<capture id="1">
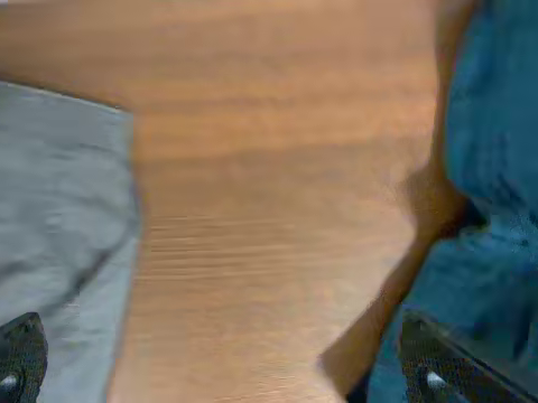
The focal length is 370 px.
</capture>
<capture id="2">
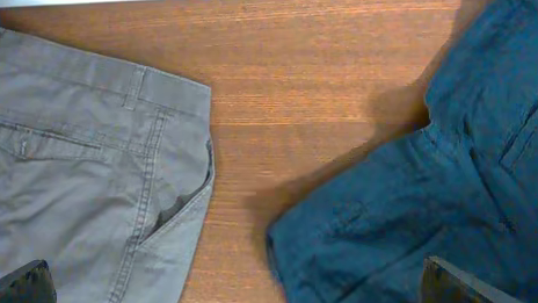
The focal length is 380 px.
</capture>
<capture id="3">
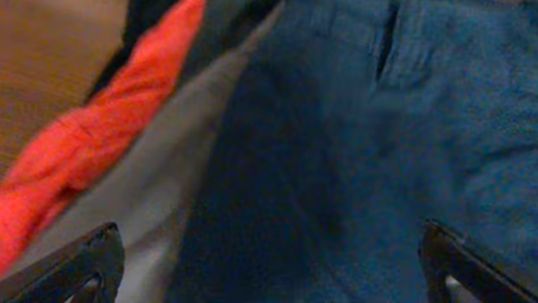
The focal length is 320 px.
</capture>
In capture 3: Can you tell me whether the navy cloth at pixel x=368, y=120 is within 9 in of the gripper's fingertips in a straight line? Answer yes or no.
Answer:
yes
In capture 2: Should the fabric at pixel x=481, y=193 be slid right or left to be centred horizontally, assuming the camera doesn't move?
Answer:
left
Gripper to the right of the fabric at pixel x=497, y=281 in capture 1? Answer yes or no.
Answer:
no
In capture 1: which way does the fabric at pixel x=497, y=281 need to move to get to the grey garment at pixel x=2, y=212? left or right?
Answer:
left
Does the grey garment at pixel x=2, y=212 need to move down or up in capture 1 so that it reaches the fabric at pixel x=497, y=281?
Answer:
down
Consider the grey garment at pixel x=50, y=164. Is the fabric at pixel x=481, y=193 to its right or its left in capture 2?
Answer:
right
